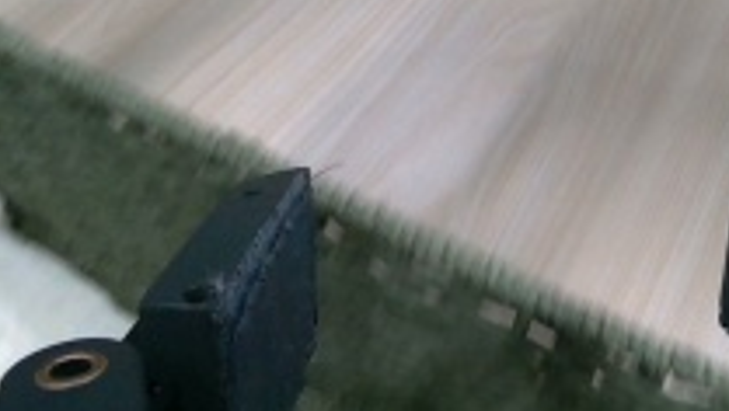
Prompt: Please tell me whether pixel (542, 130) or pixel (381, 228) is farther from the camera.
Response: Pixel (542, 130).

Prompt: Quick one: pixel (713, 297) or pixel (263, 290), which is farther out from the camera?
Response: Pixel (713, 297).

Prompt: Say the depth of pixel (699, 332).
Response: 27.3 cm.

Prompt: Depth reading at pixel (109, 297)?
Response: 28.7 cm.

Prompt: Distance of pixel (713, 297) relative to pixel (699, 332)?
Response: 1.7 cm.

